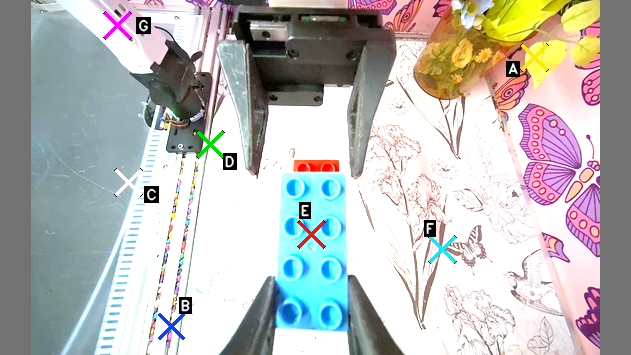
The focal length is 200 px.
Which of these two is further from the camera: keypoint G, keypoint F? I'd go with keypoint F.
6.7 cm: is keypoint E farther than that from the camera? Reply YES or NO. YES.
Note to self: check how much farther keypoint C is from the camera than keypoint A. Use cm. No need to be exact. Just about 10 cm.
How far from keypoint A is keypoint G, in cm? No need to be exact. Roughly 60 cm in a straight line.
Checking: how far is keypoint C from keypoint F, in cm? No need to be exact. About 65 cm apart.
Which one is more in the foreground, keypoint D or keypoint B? Keypoint B.
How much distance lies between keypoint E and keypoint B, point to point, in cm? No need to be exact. 42 cm
